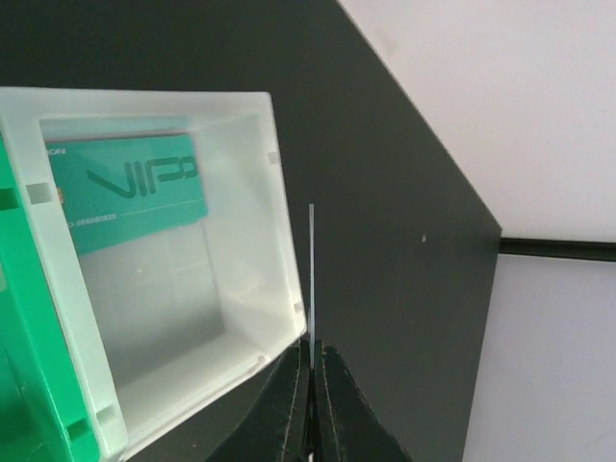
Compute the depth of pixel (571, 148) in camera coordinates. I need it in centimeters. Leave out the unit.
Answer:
47.1
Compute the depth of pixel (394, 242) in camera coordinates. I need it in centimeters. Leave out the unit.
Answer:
45.4
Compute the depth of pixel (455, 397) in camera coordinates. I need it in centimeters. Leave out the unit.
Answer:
61.6
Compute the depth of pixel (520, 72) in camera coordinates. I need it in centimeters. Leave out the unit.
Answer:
38.7
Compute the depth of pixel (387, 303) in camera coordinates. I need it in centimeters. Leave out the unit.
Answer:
44.9
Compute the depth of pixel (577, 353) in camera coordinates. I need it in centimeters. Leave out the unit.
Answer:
65.4
